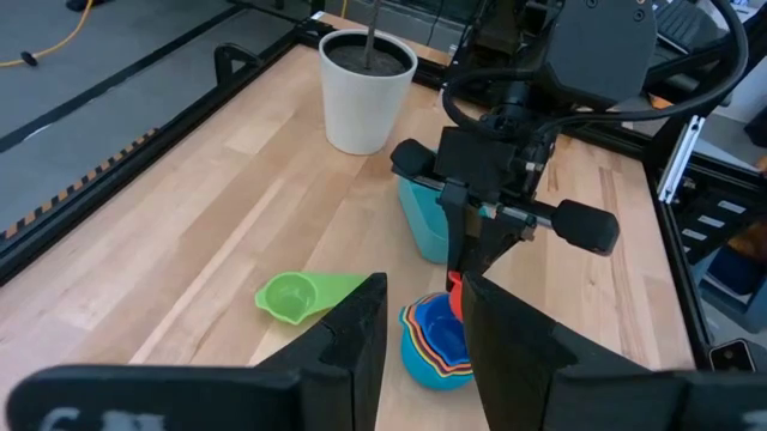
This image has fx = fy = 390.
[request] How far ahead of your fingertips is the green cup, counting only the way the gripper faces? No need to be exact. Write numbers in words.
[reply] Twenty-six centimetres.
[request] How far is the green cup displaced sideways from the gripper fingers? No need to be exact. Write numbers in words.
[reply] Left by eleven centimetres.
